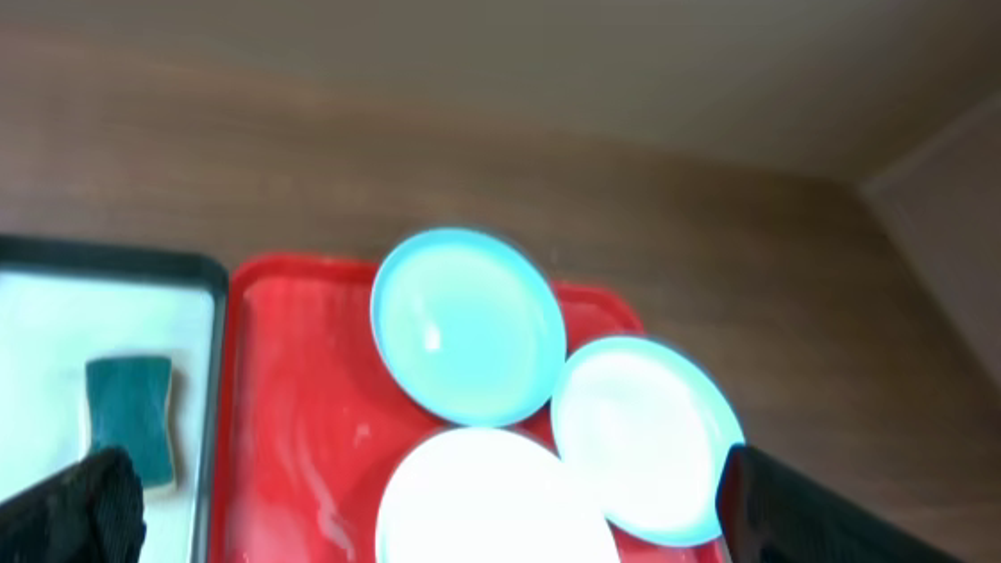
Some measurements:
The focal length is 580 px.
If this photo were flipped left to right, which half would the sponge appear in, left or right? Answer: Right.
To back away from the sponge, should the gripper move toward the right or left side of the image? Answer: Right.
